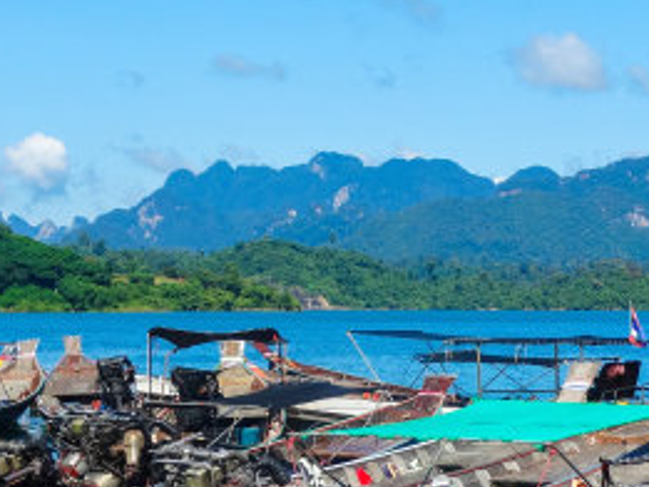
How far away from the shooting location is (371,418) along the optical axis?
3323cm

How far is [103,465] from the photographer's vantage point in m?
19.2

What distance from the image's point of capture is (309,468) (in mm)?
22137

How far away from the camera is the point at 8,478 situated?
1682 centimetres

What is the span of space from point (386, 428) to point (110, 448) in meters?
3.81

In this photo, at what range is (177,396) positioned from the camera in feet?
121

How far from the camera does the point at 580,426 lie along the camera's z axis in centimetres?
1740

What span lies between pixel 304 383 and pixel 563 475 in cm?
750

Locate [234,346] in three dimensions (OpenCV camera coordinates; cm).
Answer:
(-274, 319, 4393)

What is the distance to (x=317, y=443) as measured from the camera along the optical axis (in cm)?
2879

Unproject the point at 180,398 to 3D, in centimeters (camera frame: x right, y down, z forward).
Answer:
(-362, 392, 3595)

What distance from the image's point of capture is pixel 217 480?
48.4 feet

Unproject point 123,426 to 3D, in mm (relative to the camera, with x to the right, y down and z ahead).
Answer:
(-2724, 2483, 19362)

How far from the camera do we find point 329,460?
25863 mm
